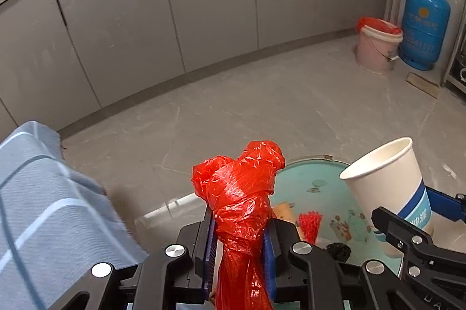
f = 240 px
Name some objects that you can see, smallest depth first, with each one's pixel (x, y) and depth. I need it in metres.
1. red brush: [309, 223]; 0.383 m
2. pink plastic bucket: [377, 49]; 1.045 m

